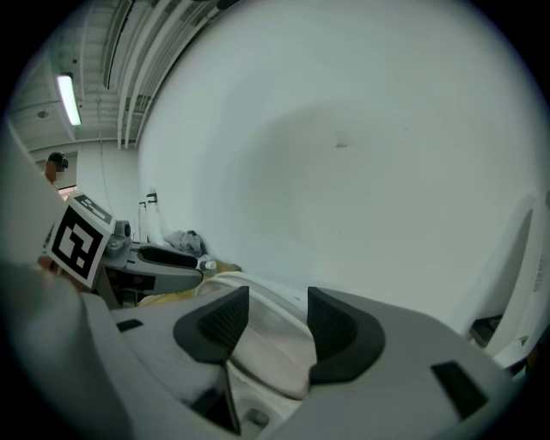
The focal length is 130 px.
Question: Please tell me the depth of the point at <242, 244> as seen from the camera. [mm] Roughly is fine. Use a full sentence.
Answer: The distance from the camera to the point at <242, 244> is 486 millimeters.

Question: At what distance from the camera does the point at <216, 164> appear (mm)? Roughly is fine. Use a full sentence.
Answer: The z-distance from the camera to the point at <216, 164> is 485 millimeters.

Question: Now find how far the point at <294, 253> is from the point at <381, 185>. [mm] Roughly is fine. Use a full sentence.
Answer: The estimated distance from the point at <294, 253> to the point at <381, 185> is 287 millimeters.

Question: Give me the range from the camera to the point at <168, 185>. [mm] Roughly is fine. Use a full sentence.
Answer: From where the picture was taken, the point at <168, 185> is about 845 millimeters away.

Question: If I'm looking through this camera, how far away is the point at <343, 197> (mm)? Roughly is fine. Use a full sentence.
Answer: The camera's distance to the point at <343, 197> comes out to 280 millimeters.

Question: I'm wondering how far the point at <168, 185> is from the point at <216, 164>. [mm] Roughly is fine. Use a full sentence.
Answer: The point at <168, 185> lies at a distance from the point at <216, 164> of about 723 millimeters.

